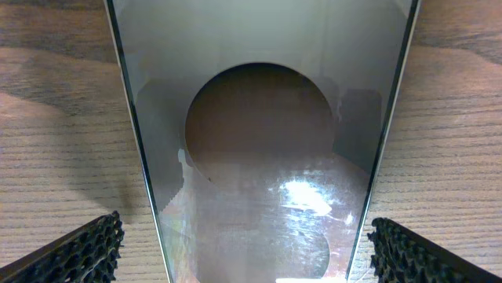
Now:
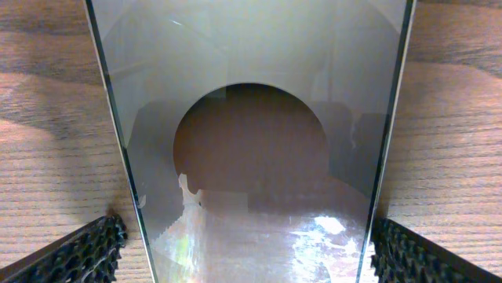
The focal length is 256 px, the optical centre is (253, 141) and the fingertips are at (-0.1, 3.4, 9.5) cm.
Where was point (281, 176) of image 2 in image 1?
[288, 153]
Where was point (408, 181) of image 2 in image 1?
[403, 160]
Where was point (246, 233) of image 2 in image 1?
[252, 206]
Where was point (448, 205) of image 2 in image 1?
[438, 182]
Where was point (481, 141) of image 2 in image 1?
[472, 122]
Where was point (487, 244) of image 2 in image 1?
[470, 218]
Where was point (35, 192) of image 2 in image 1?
[44, 168]
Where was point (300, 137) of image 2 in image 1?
[308, 116]
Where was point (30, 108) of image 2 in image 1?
[40, 85]
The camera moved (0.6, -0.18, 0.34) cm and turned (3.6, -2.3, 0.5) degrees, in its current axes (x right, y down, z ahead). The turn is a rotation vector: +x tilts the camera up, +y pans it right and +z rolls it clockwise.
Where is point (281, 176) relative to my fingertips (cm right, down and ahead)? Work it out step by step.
Match in image 1: (288, 153)
Lens distortion: small
Without the rotation = (288, 153) rotated by (-3.6, 2.3, -0.5) degrees = (299, 169)
Parallax in x = 299 − 281 = 18 px
Pixels from centre = 299 − 253 = 46 px
Depth = (focal length × move right − pixels from centre × move ahead) ÷ parallax = (256 × 0.6 − 46 × 0.34) ÷ 18 = (153.6 − 15.64) ÷ 18 = 137.96 ÷ 18 = 7.7 cm
Right of the camera = (x − centre x) × depth ÷ focal length = (281 − 253) × 7.7 ÷ 256 = 0.8 cm
Down from the camera = (y − centre y) × depth ÷ focal length = (176 − 141) × 7.7 ÷ 256 = 1.1 cm
Offset = (right, down, depth) − fingertips = (0.8, 1.1, 7.7) − (-0.1, 3.4, 9.5) = (0.9, -2.3, -1.8) cm
Between the fingers? no
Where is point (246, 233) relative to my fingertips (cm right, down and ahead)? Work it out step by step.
Match in image 1: (252, 206)
Lens distortion: small
Without the rotation = (252, 206) rotated by (-3.6, 2.3, -0.5) degrees = (263, 223)
Parallax in x = 263 − 246 = 17 px
Pixels from centre = 263 − 253 = 10 px
Depth = (focal length × move right − pixels from centre × move ahead) ÷ parallax = (256 × 0.6 − 10 × 0.34) ÷ 17 = (153.6 − 3.4) ÷ 17 = 150.2 ÷ 17 = 8.8 cm
Right of the camera = (x − centre x) × depth ÷ focal length = (246 − 253) × 8.8 ÷ 256 = -0.2 cm
Down from the camera = (y − centre y) × depth ÷ focal length = (233 − 141) × 8.8 ÷ 256 = 3.2 cm
Offset = (right, down, depth) − fingertips = (-0.2, 3.2, 8.8) − (-0.1, 3.4, 9.5) = (-0.1, -0.2, -0.7) cm
Between the fingers? yes
